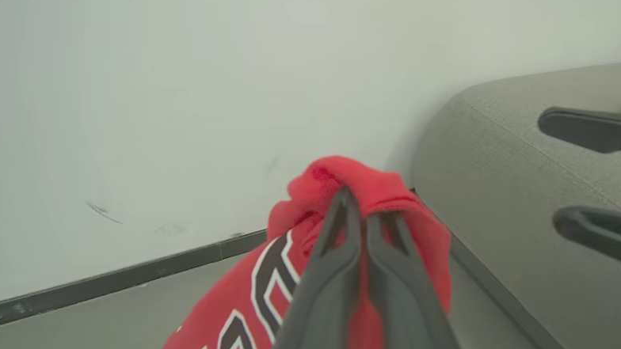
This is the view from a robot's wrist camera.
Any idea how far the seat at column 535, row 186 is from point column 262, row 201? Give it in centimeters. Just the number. 44.5
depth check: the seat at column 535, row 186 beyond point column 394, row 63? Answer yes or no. No.
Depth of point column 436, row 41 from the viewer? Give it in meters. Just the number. 0.621
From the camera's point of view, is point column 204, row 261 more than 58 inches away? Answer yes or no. No.
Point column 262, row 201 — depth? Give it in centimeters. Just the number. 70.8
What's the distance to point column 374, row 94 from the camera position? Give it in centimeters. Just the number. 64.7
